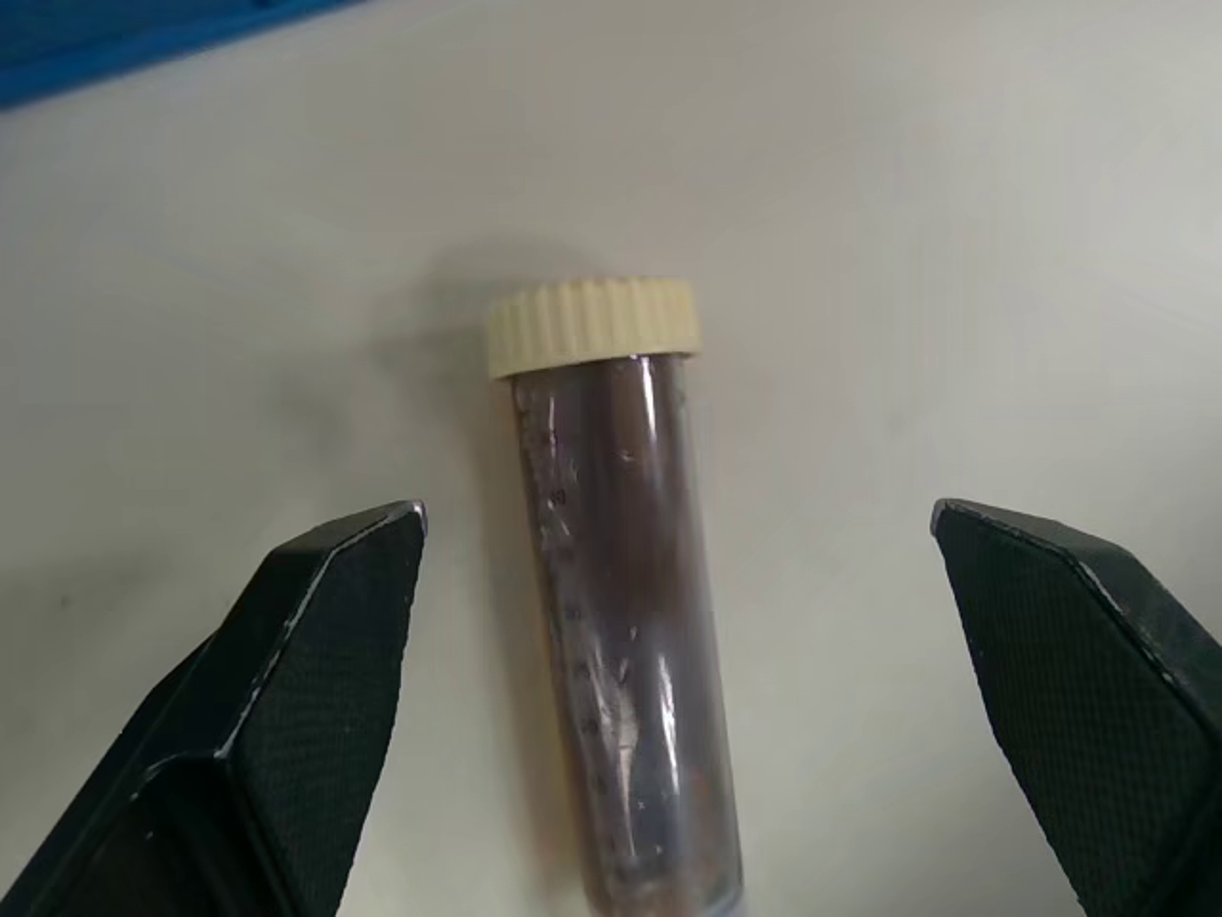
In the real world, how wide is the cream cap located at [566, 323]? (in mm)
13 mm
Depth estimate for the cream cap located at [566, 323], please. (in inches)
4.4 in
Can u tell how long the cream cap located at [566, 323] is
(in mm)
33 mm
